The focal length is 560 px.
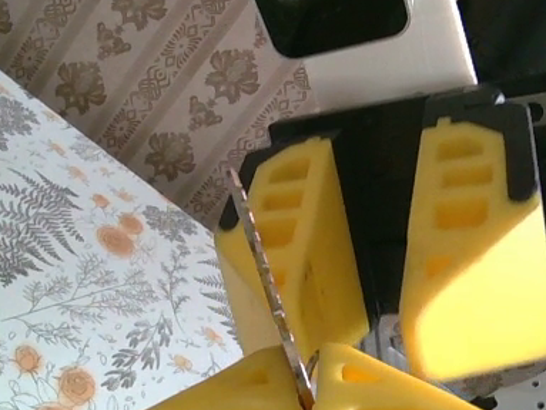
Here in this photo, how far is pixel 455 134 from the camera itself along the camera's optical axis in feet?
0.432

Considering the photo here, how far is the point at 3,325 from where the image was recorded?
40.3 centimetres

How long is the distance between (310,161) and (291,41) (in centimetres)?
4.1

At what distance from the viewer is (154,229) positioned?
615 millimetres

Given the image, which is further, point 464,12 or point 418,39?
point 464,12

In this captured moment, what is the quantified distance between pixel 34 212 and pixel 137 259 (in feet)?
0.345

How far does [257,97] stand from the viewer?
26.85 inches

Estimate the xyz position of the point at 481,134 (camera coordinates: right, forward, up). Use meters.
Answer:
(0.049, 0.128, 0.017)

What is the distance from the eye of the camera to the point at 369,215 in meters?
0.172

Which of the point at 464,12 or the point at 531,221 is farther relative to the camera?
the point at 464,12

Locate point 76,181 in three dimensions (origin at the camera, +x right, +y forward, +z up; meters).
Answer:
(-0.204, 0.584, 0.025)

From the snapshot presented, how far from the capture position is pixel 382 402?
0.239ft

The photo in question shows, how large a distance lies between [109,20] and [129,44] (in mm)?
36

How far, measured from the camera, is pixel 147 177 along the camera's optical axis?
29.15 inches

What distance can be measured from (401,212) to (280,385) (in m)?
0.100

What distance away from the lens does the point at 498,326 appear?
10.2 centimetres

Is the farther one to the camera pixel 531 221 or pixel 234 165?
pixel 234 165

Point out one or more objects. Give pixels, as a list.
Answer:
- thin metal key [264,279]
